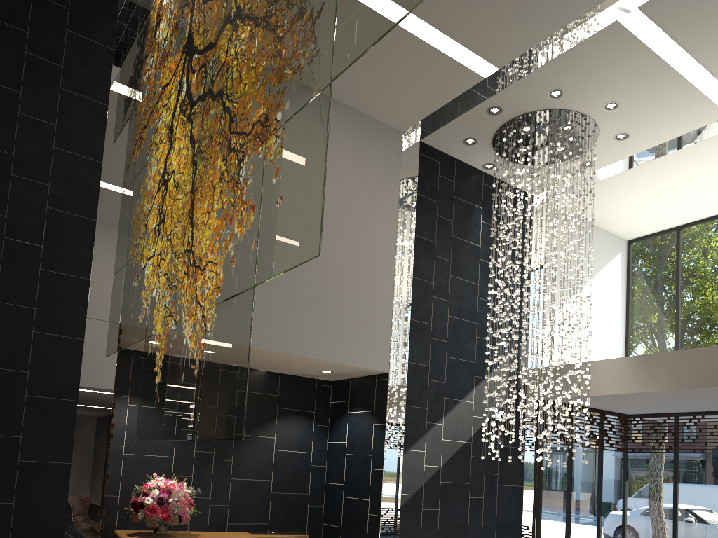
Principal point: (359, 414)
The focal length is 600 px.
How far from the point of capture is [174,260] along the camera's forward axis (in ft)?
9.98

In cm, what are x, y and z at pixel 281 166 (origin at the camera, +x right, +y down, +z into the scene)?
(-27, -88, 214)

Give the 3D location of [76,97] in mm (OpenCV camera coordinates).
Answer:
(-2569, -2890, 5505)

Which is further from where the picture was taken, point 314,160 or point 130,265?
point 130,265

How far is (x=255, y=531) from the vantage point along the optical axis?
7775mm

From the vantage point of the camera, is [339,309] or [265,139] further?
[339,309]

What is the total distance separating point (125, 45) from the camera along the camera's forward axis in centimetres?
459

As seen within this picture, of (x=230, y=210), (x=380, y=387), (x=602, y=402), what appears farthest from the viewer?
(x=602, y=402)

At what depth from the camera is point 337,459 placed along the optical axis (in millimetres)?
8229

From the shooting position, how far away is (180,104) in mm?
3235

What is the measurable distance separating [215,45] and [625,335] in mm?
9457

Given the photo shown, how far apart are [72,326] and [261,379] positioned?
2.83 meters

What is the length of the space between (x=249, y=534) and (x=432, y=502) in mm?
2372

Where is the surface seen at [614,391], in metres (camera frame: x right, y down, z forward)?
(3.47, -0.30, 8.20)

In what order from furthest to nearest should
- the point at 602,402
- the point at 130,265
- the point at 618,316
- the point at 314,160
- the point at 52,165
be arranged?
the point at 618,316, the point at 602,402, the point at 52,165, the point at 130,265, the point at 314,160

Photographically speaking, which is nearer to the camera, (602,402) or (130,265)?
(130,265)

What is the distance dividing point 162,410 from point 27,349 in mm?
2979

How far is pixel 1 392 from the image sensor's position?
507cm

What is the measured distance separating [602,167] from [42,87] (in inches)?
271

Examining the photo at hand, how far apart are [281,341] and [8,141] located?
302 centimetres

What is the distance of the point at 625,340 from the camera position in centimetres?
1064

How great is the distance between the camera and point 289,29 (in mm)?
2206

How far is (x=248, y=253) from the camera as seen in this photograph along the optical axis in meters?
2.30
